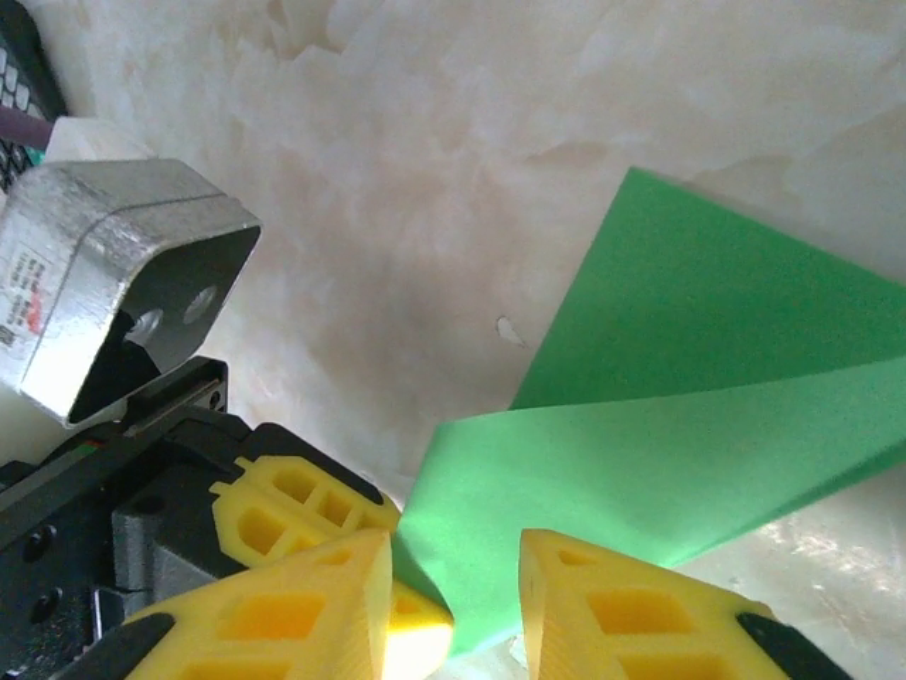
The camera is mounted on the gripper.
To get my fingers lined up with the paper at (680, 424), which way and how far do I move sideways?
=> Right by 0.05 meters.
